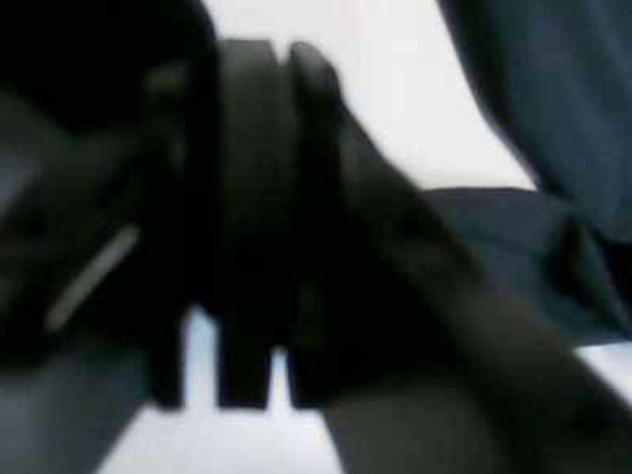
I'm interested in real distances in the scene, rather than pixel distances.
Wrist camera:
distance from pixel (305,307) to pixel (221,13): 16.7 cm.
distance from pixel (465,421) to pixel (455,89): 28.8 cm.
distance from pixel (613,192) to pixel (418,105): 15.7 cm.
